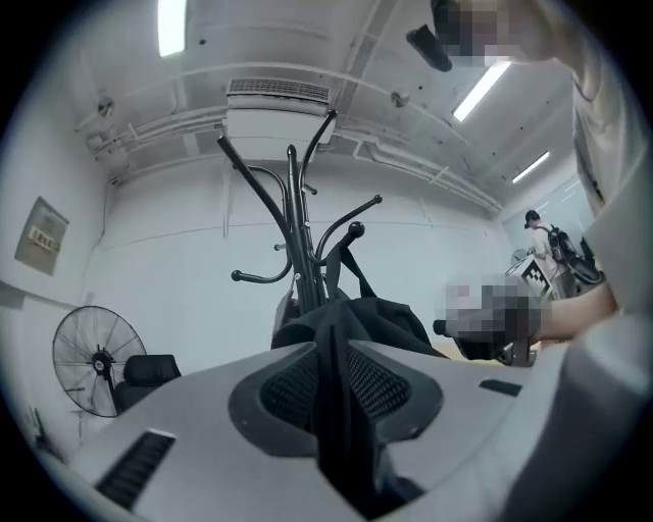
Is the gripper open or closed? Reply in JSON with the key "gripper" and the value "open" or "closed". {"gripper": "closed"}
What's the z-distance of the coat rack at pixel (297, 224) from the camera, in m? 0.3
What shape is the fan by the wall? The fan is round.
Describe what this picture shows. A fisheye view of a white-walled room shows a dark coat rack with a black fabric item in front of it, a fan and a black chair on the left, and people on the right.
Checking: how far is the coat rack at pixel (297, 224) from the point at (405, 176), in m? 2.8
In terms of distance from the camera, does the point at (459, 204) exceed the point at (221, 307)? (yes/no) yes
